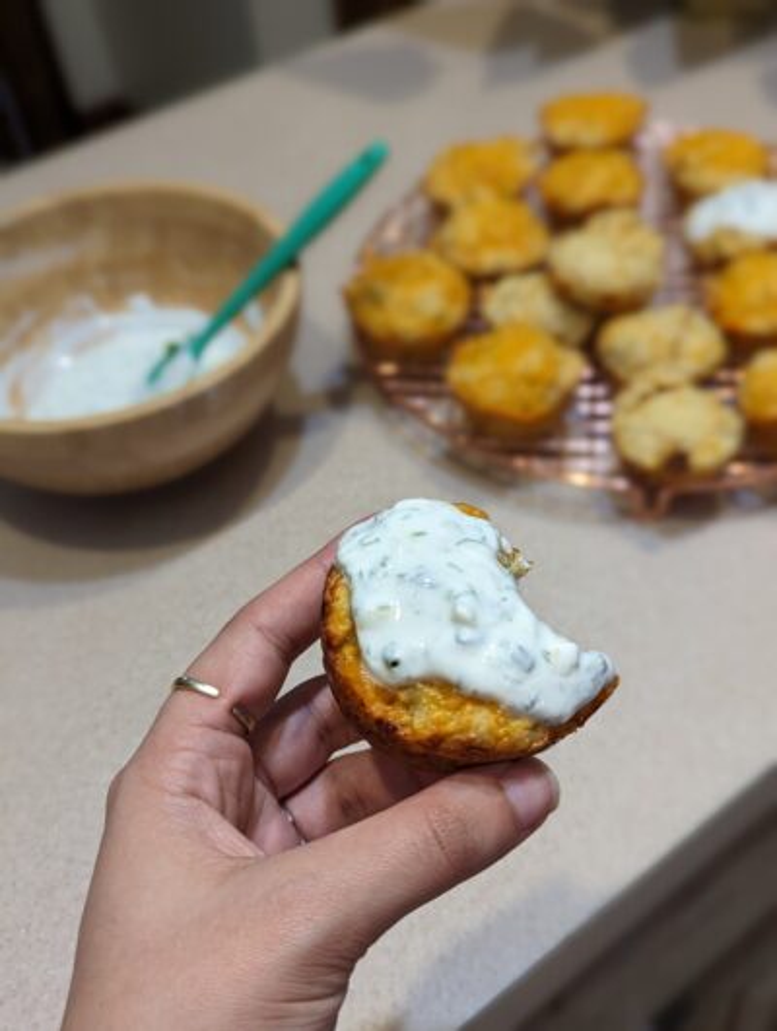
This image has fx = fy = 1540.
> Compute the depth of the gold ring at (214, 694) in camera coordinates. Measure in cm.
The camera is 36.5 centimetres from the gold ring at (214, 694).
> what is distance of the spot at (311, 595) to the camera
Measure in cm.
Somewhere near 37.4 centimetres.
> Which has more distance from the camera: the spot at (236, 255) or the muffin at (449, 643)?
That's the spot at (236, 255).
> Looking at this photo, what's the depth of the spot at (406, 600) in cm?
33.3 centimetres.
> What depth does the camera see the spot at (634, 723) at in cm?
It's about 44.0 centimetres away.
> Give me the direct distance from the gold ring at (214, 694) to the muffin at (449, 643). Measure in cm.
roughly 6.8 centimetres
